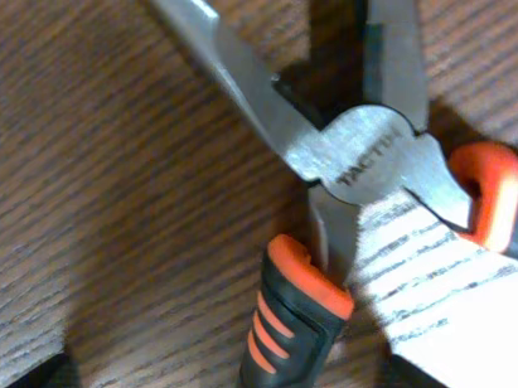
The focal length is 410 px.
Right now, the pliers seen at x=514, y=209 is 6.7cm from the gripper tips.
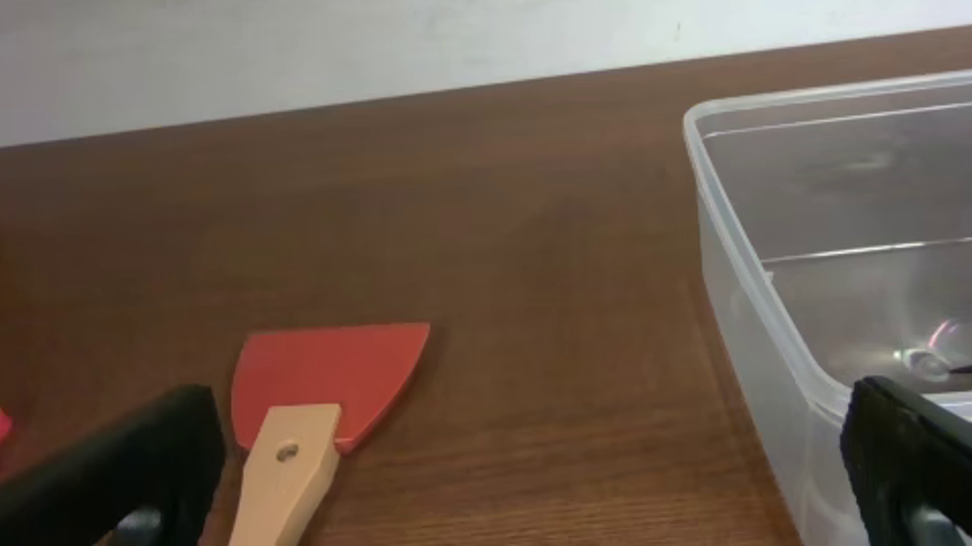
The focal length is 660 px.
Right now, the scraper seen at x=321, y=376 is 24.7cm from the gripper tips.
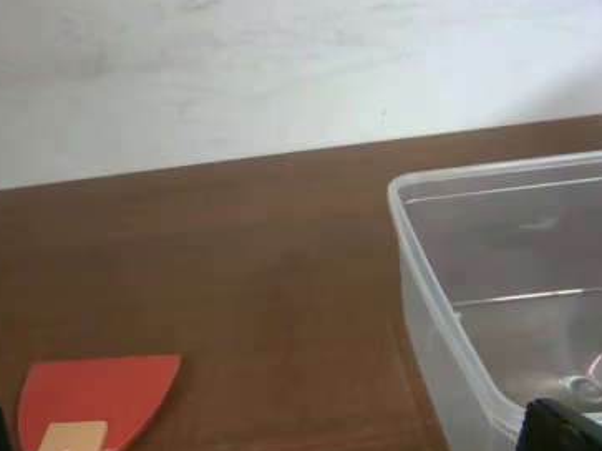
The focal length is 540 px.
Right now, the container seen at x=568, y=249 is 31.8cm from the gripper tips.
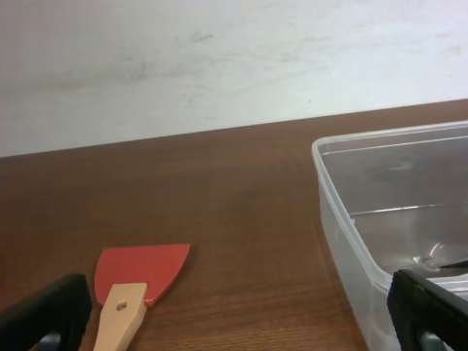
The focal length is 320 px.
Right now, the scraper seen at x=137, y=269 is 24.7cm from the gripper tips.
